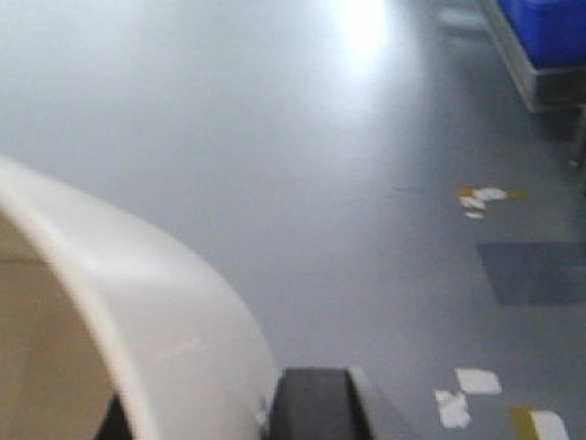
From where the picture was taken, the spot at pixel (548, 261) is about 156.9 cm away.
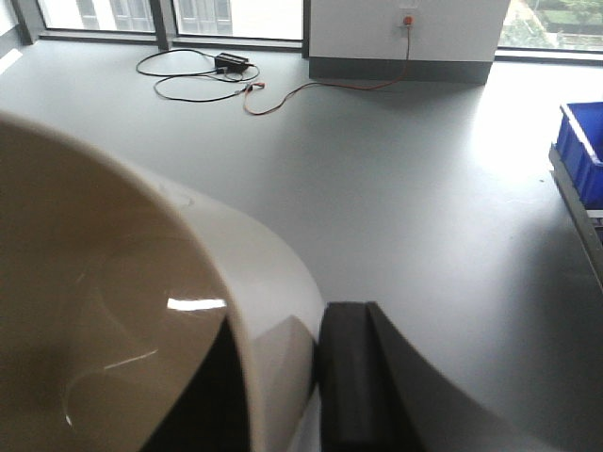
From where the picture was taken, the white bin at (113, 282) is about 17.8 cm away.
